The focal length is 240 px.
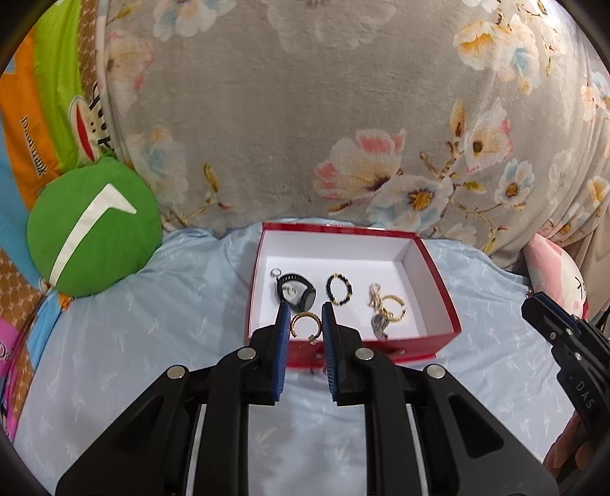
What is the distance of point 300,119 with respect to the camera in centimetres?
37.4

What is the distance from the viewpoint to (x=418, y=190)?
486 millimetres

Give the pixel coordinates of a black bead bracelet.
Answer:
[339, 289]

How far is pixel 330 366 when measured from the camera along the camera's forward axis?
79 mm

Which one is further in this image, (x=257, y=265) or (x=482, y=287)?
(x=482, y=287)

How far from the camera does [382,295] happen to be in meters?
0.449

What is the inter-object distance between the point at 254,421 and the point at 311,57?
1.795 ft

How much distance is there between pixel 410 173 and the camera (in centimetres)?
46.0

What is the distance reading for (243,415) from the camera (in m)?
0.051

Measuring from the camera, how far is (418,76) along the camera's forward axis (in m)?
0.298

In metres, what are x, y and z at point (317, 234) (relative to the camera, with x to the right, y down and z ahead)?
(0.025, -0.027, 0.467)

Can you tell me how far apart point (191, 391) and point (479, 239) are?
781 millimetres

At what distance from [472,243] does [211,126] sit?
2.513ft

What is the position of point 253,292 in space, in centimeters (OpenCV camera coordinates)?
(-7.4, 6.5, 32.9)

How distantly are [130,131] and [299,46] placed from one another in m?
0.388

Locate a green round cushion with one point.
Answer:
(92, 225)

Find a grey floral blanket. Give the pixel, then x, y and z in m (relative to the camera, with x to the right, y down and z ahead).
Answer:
[343,115], at (0.069, -0.235, 0.366)

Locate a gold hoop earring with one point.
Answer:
[304, 324]

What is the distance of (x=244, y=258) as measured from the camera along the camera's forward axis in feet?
1.574

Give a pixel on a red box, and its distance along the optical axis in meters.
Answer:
(439, 279), 0.379 meters

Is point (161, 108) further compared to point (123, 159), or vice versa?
point (123, 159)

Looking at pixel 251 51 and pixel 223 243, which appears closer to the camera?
pixel 251 51

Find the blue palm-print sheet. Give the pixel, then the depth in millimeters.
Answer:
(153, 343), 308 millimeters
